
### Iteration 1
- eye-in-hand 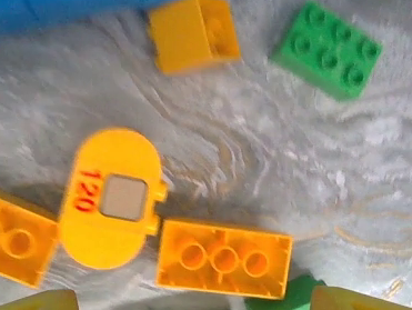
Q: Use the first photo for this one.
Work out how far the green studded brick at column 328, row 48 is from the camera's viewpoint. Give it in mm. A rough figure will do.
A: 223 mm
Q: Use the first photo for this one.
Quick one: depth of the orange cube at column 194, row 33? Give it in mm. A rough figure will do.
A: 201 mm

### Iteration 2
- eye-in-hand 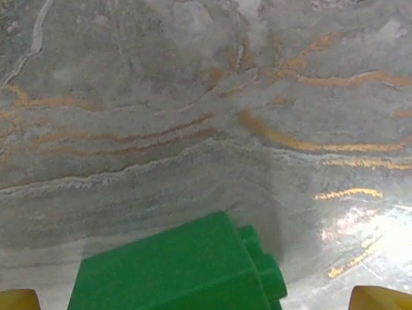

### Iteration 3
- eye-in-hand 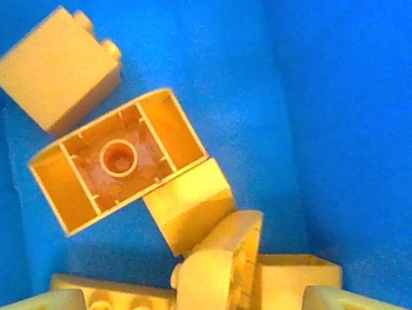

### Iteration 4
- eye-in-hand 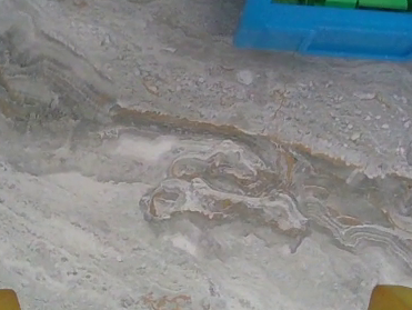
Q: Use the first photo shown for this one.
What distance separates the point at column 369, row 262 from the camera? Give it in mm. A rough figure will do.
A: 249 mm
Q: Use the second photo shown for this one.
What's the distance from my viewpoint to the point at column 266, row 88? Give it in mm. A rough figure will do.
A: 105 mm
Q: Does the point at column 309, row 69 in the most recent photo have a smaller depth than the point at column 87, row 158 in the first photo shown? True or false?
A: false
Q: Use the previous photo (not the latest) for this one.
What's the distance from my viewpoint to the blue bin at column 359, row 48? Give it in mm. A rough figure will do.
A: 140 mm
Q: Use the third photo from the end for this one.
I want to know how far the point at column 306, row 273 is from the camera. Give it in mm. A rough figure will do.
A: 117 mm
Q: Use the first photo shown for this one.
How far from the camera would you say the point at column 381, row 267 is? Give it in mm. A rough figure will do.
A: 251 mm
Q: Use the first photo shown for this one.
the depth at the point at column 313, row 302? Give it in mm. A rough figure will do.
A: 91 mm
